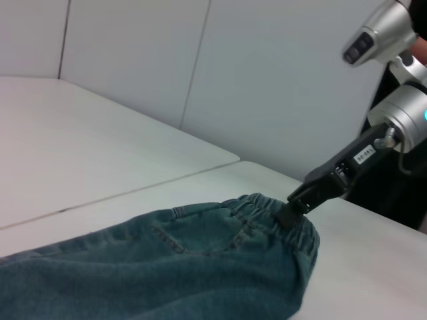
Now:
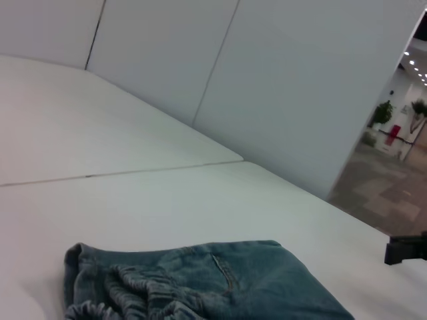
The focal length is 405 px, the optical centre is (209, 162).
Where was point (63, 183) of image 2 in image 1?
[30, 226]
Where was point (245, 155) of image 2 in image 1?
[240, 153]
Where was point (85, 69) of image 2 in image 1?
[58, 78]
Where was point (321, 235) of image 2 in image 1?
[339, 240]
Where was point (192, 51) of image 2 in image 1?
[170, 46]
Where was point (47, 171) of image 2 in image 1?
[10, 213]
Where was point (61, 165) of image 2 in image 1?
[28, 201]
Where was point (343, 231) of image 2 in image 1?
[362, 229]
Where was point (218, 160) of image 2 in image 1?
[213, 164]
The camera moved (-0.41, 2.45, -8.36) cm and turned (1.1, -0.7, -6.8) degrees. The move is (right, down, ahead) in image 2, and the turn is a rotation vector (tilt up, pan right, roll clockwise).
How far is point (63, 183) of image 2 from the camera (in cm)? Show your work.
Same point in image 1: (30, 226)
Lens distortion: small
Without the rotation = (30, 226) rotated by (-1.1, 0.7, 6.8) degrees = (29, 212)
Disparity in x = 29 − 63 = -34 px
Pixels from centre = 29 − 209 = -180 px
Depth = (focal length × move right − pixels from centre × move ahead) ÷ disparity = (405 × (-0.41) − (-180) × (-8.36)) ÷ (-34) = (-166.05 − 1504.8) ÷ (-34) = -1670.85 ÷ (-34) = 49.1 cm
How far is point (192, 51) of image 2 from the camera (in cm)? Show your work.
Same point in image 1: (170, 46)
Lens distortion: small
Without the rotation = (170, 46) rotated by (-1.1, 0.7, 6.8) degrees = (189, 51)
Disparity in x = 189 − 192 = -3 px, too small to triangulate
Depth ≈ 103.7 cm
